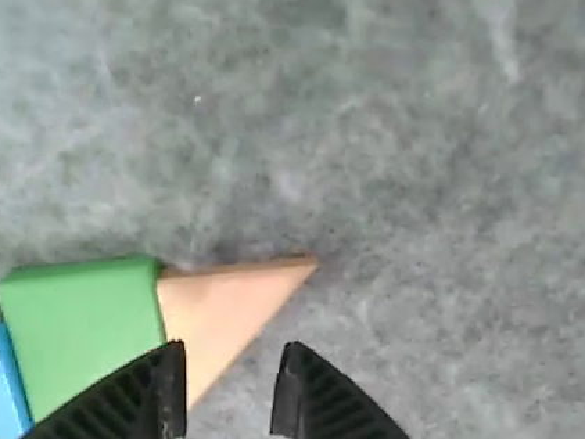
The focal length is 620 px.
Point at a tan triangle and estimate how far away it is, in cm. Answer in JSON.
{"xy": [233, 301], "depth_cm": 13.5}
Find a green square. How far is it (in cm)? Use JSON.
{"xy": [81, 331], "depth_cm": 14.0}
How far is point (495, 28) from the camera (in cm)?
11.7
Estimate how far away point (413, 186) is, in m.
0.129
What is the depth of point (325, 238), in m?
0.135
